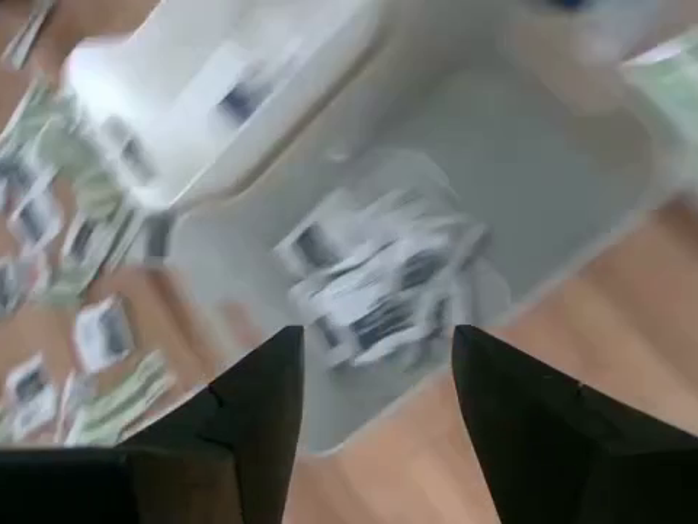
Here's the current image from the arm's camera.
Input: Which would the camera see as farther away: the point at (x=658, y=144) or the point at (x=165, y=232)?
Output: the point at (x=165, y=232)
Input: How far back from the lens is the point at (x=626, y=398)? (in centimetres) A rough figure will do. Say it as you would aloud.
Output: twenty-two centimetres
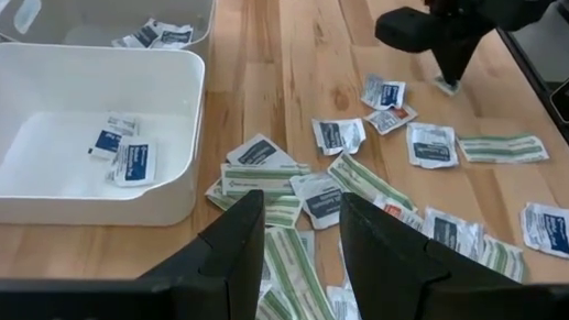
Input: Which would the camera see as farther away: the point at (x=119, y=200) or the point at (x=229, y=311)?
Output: the point at (x=119, y=200)
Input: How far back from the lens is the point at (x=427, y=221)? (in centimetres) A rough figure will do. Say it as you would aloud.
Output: thirty-two centimetres
